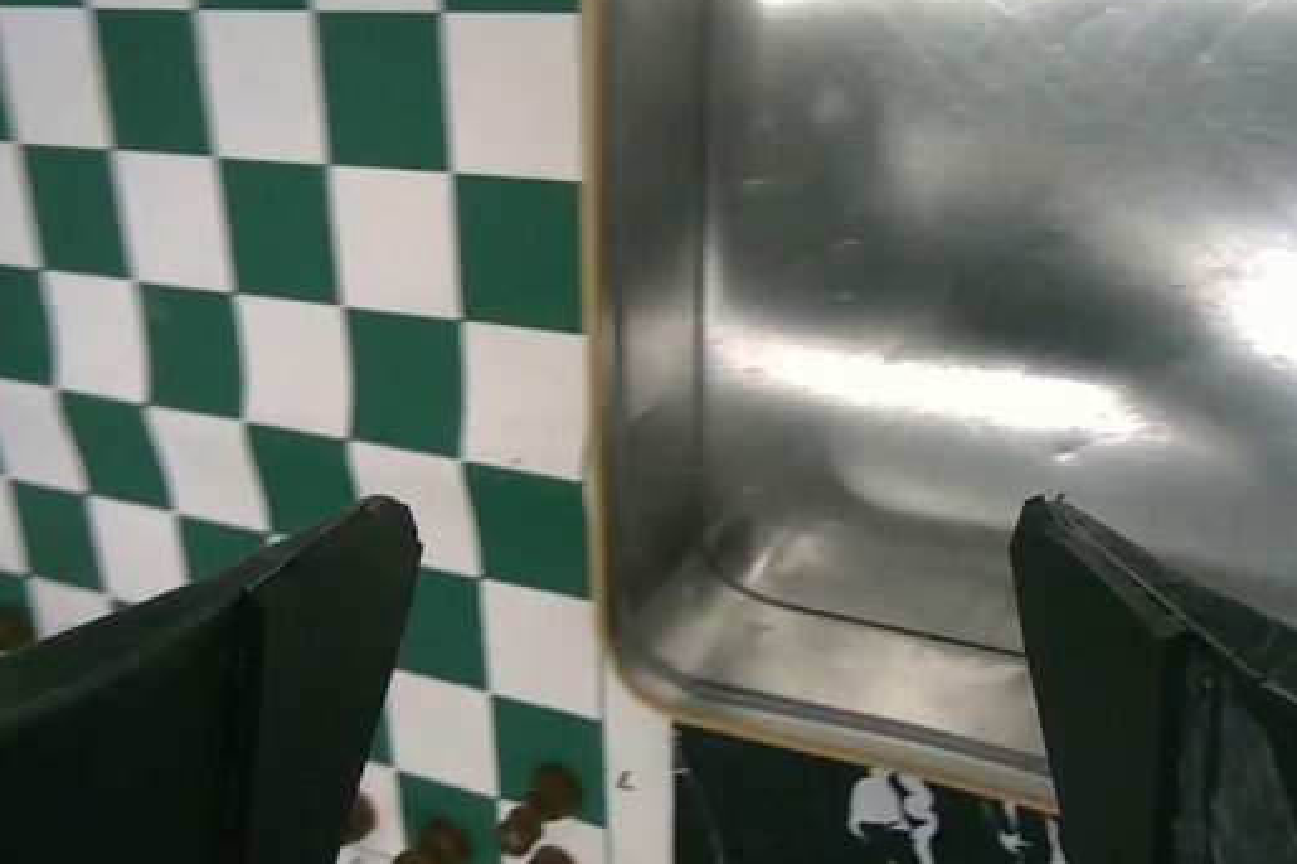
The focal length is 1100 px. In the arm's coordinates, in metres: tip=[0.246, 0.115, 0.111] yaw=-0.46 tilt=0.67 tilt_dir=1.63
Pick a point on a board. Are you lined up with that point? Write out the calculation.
Board: pixel (144, 31)
Where the gripper would land if it went straight down: (887, 350)
Gap right in the image: about -0.201 m
Gap up in the image: about 0.067 m
Image right, in the arm's axes = (cos(yaw), sin(yaw)) = (cos(-0.46), sin(-0.46)) = (0.896, -0.444)
Image up, in the arm's axes = (-sin(yaw), cos(yaw)) = (0.444, 0.896)
Move = gap right * image right + gap up * image up = -0.201 * (0.896, -0.444) + 0.067 * (0.444, 0.896) = (-0.150, 0.149) m
Goal = tip + move = (0.246, 0.115) + (-0.150, 0.149) = (0.096, 0.264) m
Distance to move = sqrt((-0.150)^2 + 0.149^2) = 0.211 m
Lined up (within 0.02 m)? 0.211 >= 0.02, so no
